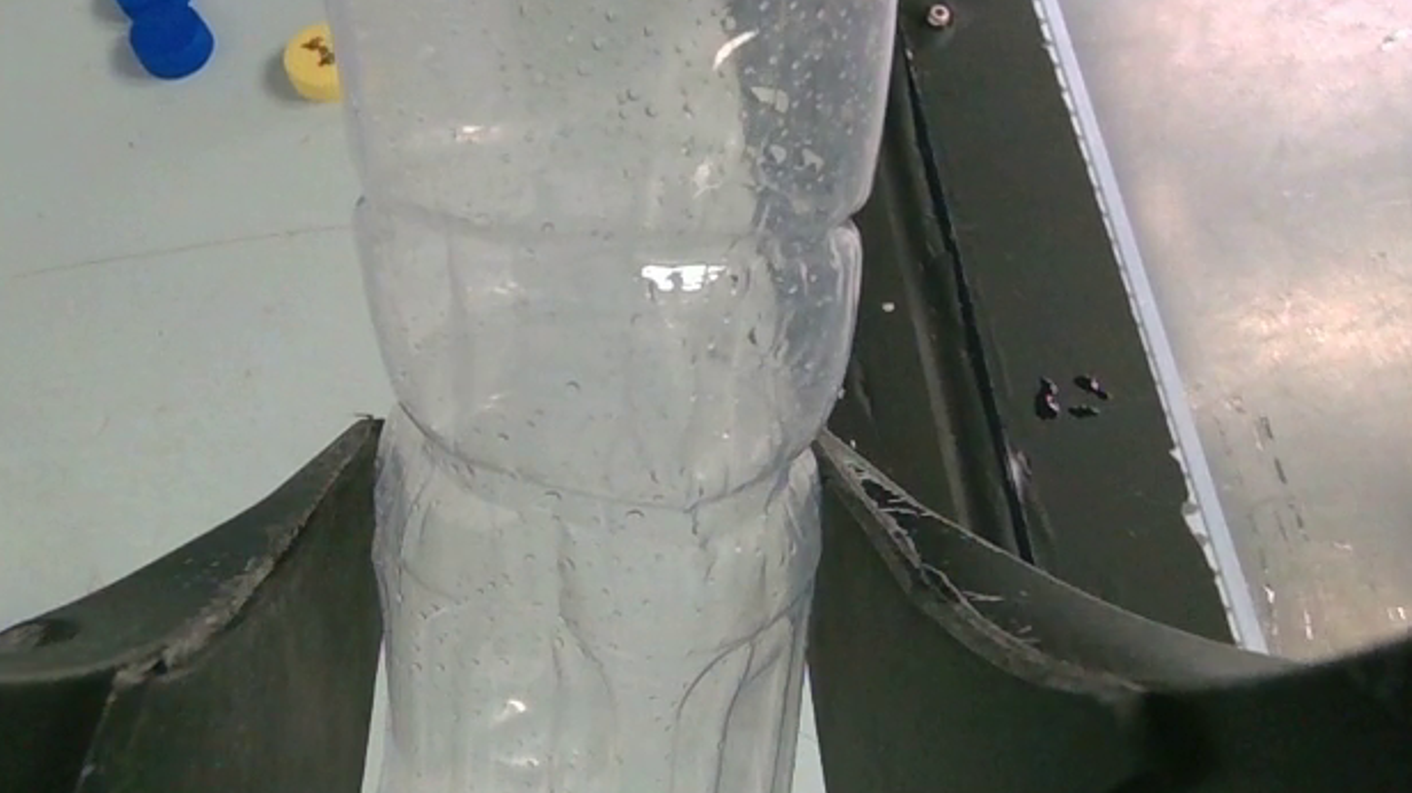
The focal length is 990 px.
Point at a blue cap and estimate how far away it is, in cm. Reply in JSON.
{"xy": [168, 30], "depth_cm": 39.2}
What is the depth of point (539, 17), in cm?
8.9
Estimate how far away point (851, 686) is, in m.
0.114
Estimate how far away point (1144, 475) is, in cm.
33.0
